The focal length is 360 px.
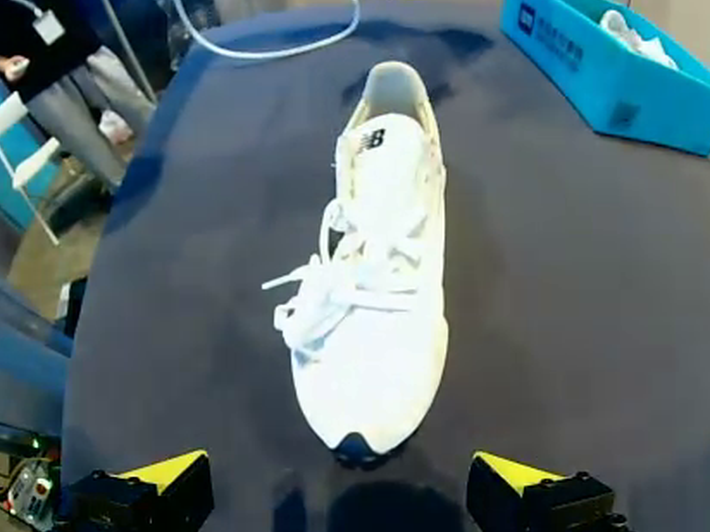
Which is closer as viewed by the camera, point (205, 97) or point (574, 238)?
point (574, 238)

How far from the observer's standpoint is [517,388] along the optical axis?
0.783 feet

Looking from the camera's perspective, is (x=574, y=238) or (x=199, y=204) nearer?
(x=574, y=238)

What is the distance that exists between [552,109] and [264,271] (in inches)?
17.35

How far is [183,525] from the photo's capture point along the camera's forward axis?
0.07 metres

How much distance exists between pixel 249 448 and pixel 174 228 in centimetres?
24.2

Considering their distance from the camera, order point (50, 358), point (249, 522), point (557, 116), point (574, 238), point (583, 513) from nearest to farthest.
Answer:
point (583, 513) → point (249, 522) → point (574, 238) → point (557, 116) → point (50, 358)

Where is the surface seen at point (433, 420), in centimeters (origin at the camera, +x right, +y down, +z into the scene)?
(5.6, 10.6, 23.2)

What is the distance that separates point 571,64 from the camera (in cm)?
40.4

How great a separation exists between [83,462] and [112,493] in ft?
0.90

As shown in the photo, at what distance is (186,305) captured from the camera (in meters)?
0.30

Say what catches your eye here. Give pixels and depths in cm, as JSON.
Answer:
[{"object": "shoe", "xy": [374, 272], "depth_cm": 20.0}]

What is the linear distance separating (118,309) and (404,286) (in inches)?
11.19

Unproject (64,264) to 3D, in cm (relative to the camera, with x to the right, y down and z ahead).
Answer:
(-145.6, -8.0, 140.8)

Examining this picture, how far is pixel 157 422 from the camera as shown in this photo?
24.3 cm

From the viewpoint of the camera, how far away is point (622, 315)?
261 millimetres

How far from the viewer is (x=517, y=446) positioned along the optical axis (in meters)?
0.21

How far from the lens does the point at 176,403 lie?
25.1 centimetres
